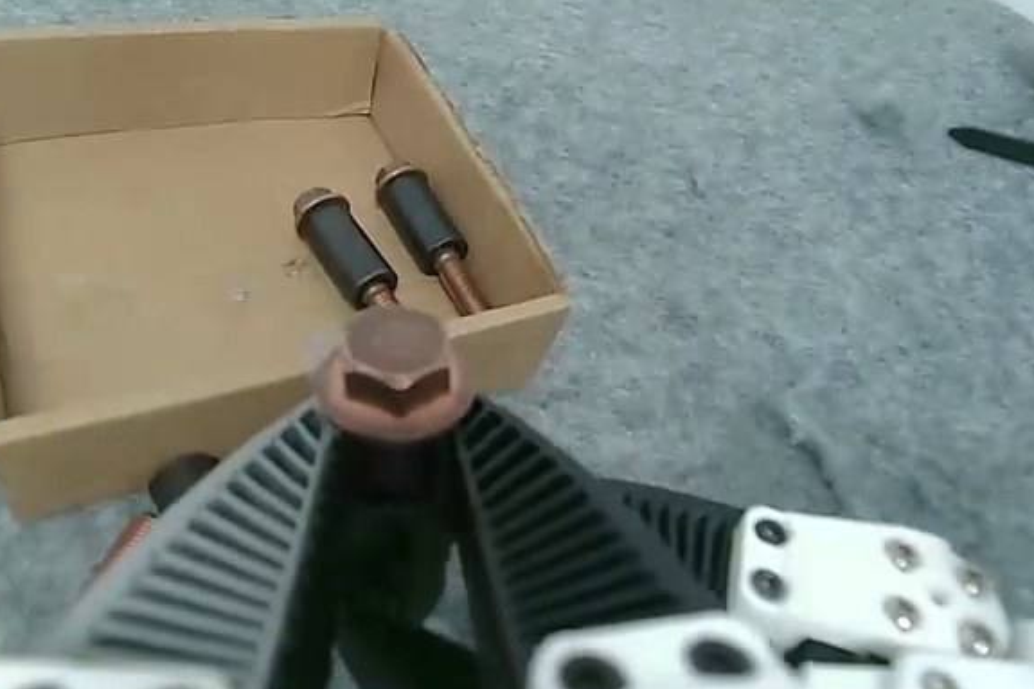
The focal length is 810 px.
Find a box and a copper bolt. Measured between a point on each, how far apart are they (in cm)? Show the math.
Box: at (141, 303), depth ~ 24.7 cm
Copper bolt: at (389, 387), depth ~ 11.0 cm
Gap in the image plane ~ 8.9 cm
Depth gap = 24.7 - 11.0 = 13.7 cm
Straight-line distance = sqrt(gap in the image plane**2 + depth gap**2) = sqrt(8.9**2 + 13.7**2) = 16.3 cm
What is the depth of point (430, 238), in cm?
27.3
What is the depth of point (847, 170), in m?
0.378
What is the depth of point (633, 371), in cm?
26.9
